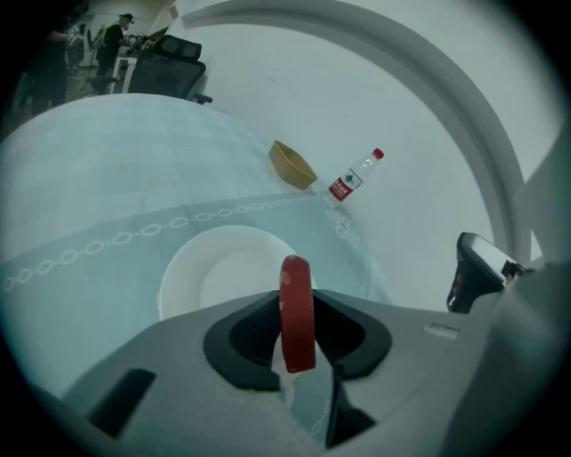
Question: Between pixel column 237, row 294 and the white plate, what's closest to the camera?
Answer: The white plate

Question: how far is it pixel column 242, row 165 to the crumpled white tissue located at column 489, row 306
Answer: This image doesn't seem to have a crumpled white tissue in it.

